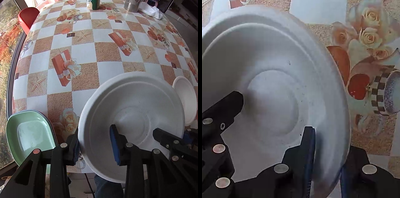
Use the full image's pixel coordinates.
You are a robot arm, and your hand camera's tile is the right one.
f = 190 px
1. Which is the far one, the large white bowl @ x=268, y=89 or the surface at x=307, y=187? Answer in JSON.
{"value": "large white bowl @ x=268, y=89"}
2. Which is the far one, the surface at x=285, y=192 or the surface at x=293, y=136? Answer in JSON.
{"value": "surface at x=293, y=136"}
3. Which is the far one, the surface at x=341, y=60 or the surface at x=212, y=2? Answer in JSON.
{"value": "surface at x=212, y=2"}
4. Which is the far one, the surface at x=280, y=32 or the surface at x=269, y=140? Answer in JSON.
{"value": "surface at x=269, y=140"}
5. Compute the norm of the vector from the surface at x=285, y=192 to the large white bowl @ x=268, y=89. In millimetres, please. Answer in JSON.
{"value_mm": 80}
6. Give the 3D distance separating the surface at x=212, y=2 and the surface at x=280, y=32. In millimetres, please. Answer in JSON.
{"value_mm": 197}
